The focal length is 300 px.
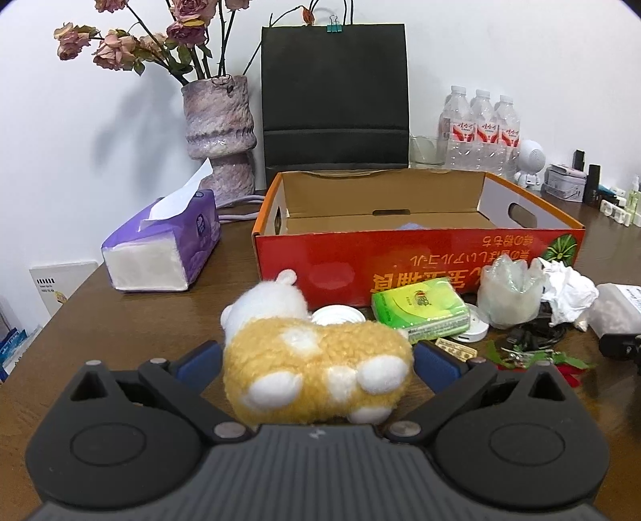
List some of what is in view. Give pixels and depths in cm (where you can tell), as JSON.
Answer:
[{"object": "purple tissue box", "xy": [160, 245], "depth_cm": 26.0}, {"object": "green tissue pack", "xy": [421, 313], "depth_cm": 20.5}, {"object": "vase", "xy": [220, 132], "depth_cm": 46.5}, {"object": "black paper bag", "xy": [335, 100], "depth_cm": 45.8}, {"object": "red cardboard box", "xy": [421, 257], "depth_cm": 22.6}, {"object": "clear plastic wrap", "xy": [509, 293]}]

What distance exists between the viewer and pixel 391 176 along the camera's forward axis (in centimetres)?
41.9

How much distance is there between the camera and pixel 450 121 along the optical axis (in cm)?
52.4

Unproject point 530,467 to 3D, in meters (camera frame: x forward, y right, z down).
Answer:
(0.038, 0.041, 0.039)

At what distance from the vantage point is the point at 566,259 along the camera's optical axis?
0.774ft

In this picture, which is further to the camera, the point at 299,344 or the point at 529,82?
the point at 529,82

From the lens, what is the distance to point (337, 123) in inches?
18.76

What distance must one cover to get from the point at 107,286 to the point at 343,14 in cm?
64.8

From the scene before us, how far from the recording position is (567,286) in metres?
0.179

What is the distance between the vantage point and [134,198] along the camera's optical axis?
25.48 inches

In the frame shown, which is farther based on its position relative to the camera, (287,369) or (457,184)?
(457,184)

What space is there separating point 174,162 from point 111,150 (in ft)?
0.640

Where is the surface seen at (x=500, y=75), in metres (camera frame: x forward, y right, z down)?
(0.496, 0.425, -0.452)

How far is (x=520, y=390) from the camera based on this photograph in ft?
0.226

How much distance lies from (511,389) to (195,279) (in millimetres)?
306

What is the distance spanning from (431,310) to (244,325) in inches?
5.08

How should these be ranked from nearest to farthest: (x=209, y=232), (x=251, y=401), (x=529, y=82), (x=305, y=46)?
1. (x=251, y=401)
2. (x=209, y=232)
3. (x=305, y=46)
4. (x=529, y=82)

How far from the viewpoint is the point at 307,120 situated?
1.554ft
